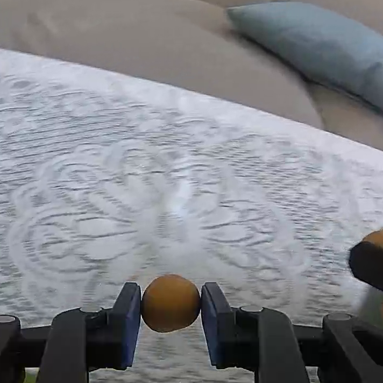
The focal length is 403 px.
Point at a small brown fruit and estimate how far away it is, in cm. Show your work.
Location: (171, 310)
Edges: (169, 332), (171, 274)
Size in pixels = sqrt((171 - 169)**2 + (332 - 274)**2) = 58 px
Real size ~ 2.2 cm
Distance = focal length * real size / size in pixels = 403 * 2.2 / 58 = 15.3 cm
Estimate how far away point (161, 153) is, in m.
0.420
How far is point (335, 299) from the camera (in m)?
0.327
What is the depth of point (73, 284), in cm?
27.2
